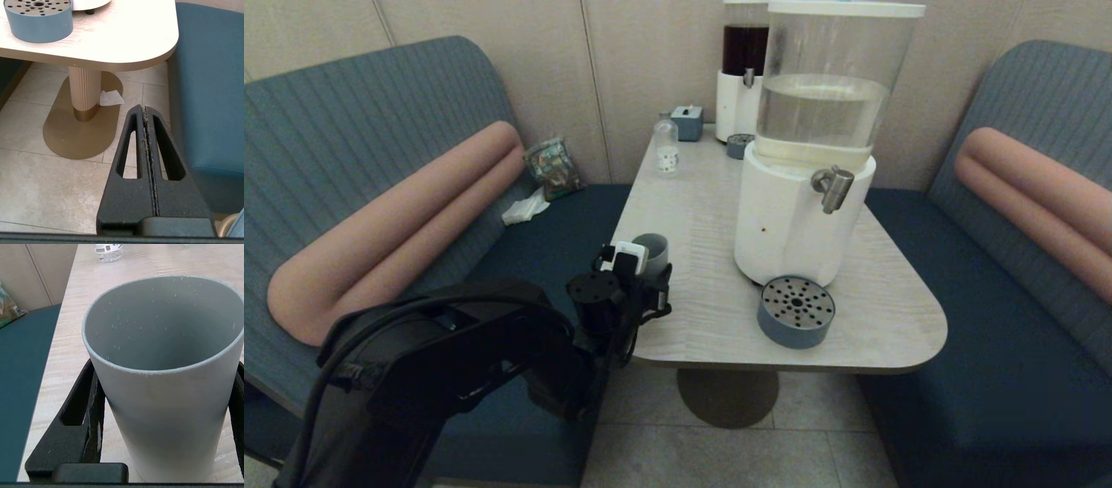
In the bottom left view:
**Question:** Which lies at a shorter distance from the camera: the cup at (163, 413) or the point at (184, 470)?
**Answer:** the cup at (163, 413)

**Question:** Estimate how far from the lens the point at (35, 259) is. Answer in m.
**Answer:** 1.077 metres

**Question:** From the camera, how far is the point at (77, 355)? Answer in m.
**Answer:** 0.267 metres

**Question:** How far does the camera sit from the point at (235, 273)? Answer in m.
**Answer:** 0.369 metres

